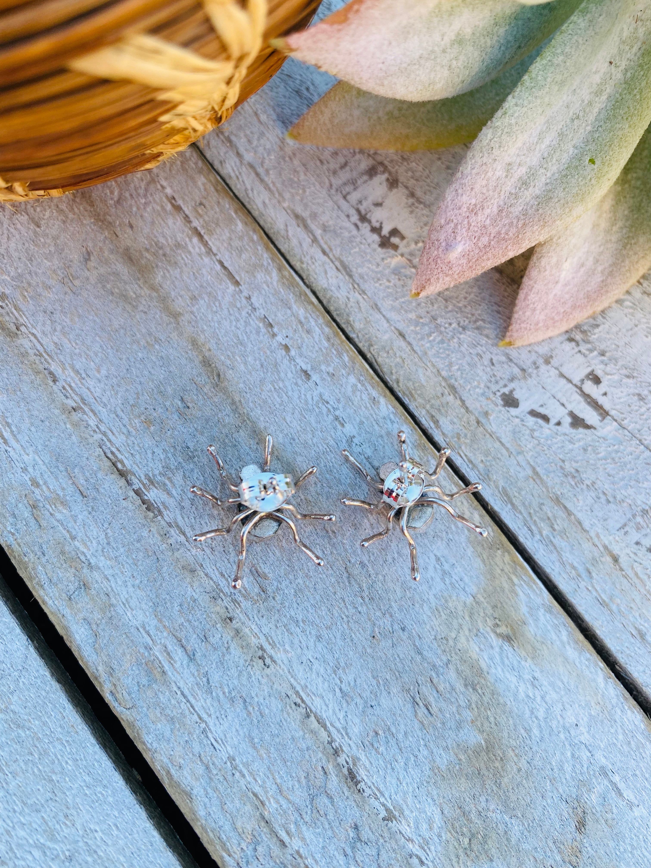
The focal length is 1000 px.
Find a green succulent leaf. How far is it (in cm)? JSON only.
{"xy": [403, 116], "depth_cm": 15.1}
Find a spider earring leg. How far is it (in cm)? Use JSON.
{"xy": [244, 549], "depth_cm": 15.4}
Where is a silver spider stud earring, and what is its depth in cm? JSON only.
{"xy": [259, 505], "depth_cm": 15.1}
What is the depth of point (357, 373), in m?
0.166
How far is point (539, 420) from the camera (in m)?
0.166
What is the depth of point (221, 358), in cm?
16.4
